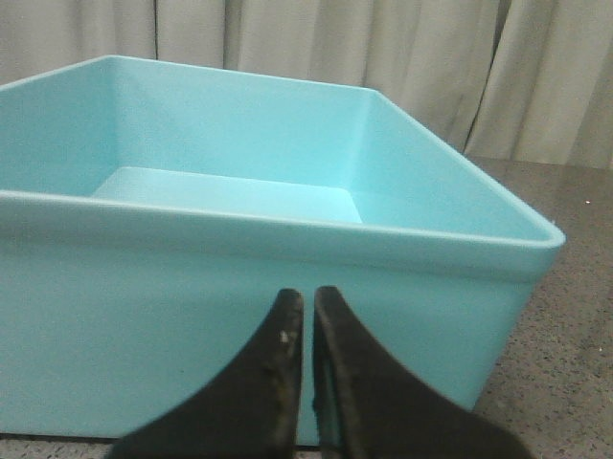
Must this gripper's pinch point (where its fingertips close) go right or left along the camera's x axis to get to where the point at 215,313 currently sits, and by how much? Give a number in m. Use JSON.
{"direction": "left", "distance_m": 0.029}

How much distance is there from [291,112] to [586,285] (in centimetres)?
27.8

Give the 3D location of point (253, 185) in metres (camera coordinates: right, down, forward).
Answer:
(-0.050, -0.023, 0.442)

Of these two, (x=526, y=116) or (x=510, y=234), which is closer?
(x=510, y=234)

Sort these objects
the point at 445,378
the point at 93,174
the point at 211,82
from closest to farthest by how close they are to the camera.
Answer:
1. the point at 445,378
2. the point at 93,174
3. the point at 211,82

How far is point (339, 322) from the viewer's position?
9.2 centimetres

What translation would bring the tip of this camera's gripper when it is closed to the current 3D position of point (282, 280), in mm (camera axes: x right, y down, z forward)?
(-8, -11, 34)

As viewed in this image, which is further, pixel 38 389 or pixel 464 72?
pixel 464 72

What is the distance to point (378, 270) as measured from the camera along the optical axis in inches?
5.92

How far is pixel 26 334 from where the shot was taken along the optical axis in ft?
0.50

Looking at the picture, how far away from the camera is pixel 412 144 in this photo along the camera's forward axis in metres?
0.30

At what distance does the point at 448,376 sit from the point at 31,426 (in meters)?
0.15

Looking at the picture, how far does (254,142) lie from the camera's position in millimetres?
441

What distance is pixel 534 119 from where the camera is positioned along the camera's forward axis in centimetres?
70.5

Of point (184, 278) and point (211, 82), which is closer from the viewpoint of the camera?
point (184, 278)

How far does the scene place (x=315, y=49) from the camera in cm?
60.4

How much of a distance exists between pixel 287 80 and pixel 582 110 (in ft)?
1.62

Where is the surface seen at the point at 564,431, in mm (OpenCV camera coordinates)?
(118, 102, 219)

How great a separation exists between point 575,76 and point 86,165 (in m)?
0.65

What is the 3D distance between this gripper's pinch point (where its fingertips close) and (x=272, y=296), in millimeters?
38

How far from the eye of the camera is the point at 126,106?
1.380 ft

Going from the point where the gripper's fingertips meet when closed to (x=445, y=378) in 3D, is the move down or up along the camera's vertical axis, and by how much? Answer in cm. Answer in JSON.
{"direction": "down", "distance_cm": 2.8}

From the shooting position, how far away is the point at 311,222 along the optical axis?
0.14 m

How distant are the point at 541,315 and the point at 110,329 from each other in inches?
10.54

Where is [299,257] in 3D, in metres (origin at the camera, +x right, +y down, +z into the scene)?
(-0.002, 0.015, 0.147)

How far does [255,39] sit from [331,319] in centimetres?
56.3

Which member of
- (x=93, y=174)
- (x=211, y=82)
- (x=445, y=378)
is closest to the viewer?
(x=445, y=378)
